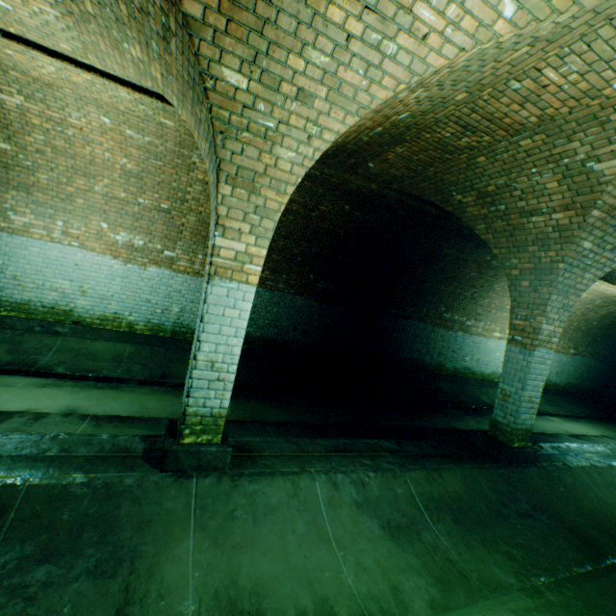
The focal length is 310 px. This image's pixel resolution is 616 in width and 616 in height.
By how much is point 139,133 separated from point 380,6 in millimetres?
5157

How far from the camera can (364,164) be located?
5.38 metres

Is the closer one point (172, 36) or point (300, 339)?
point (172, 36)

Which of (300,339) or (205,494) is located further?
(300,339)

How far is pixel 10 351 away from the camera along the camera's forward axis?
5770 millimetres

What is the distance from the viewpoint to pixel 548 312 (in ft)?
15.7

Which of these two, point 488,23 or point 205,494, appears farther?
point 205,494

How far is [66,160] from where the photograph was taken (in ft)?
19.7

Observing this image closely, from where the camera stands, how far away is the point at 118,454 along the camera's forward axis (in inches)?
118

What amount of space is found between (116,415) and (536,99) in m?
6.44

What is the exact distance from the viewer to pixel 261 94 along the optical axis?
2523 mm

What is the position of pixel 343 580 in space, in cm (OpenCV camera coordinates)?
(29, 224, 253)

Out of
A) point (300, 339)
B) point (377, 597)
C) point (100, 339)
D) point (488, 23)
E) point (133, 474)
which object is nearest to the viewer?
point (488, 23)

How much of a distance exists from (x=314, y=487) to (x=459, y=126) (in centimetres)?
460

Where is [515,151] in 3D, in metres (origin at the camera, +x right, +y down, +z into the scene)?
(2.70, -2.04, 4.02)

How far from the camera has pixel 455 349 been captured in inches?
437

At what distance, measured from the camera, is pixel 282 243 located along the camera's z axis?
802cm

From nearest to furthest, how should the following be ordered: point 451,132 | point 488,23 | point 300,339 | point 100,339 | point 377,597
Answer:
point 488,23
point 377,597
point 451,132
point 100,339
point 300,339

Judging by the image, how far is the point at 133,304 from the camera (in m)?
7.12

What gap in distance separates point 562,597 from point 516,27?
510 cm

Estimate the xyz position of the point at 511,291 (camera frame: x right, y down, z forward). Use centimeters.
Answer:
(347, -29, 525)

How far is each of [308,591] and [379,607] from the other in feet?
1.86

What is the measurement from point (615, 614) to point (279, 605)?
3343 millimetres
